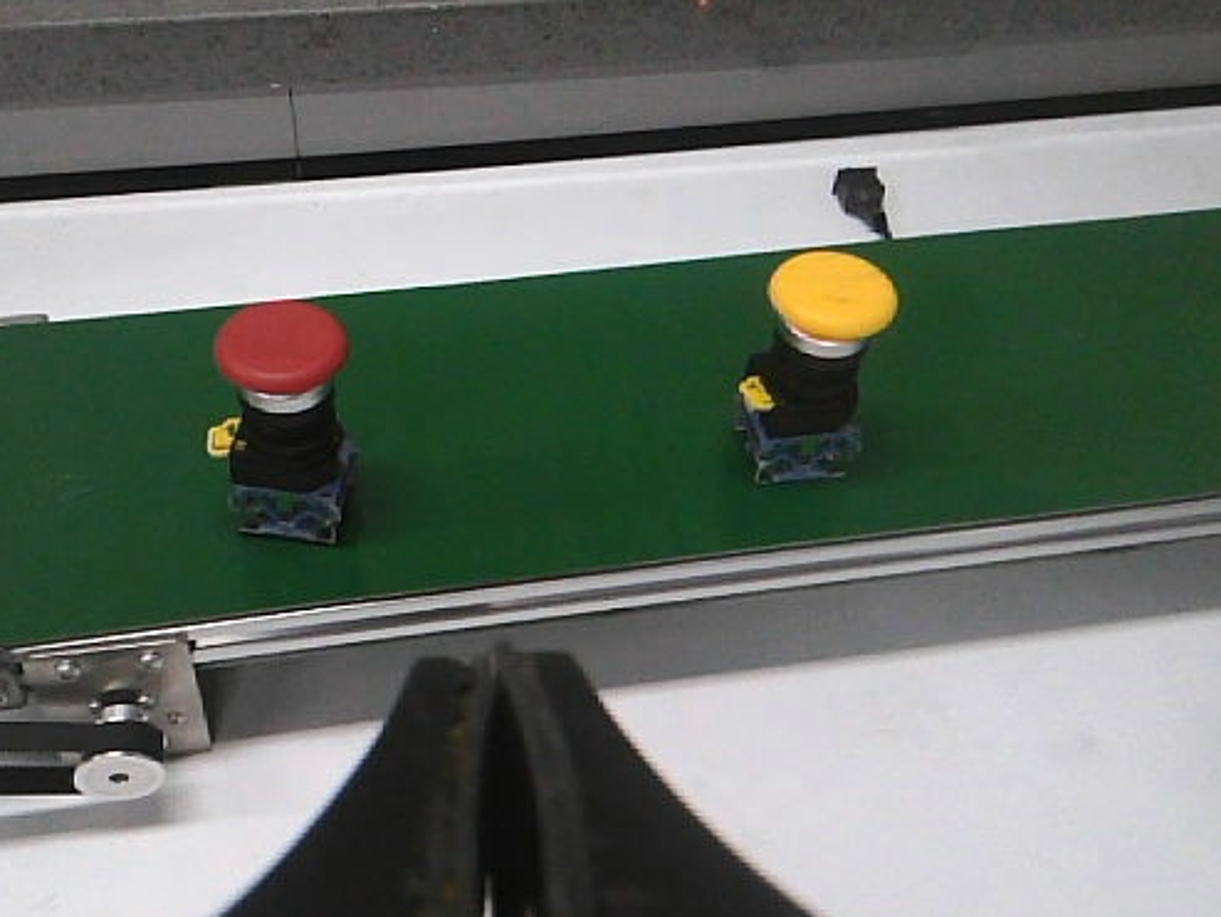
in the frame, does the round yellow button @ (834, 295) sit left or right of the red button @ (283, 349)?
1) left
2) right
=> 2)
Does the width of the round yellow button @ (834, 295) exceed 1.5 centimetres?
1) No
2) Yes
=> 2)
Is the gripper opening of 5 centimetres too narrow to fit around the red button @ (283, 349)?
1) Yes
2) No
=> 2)
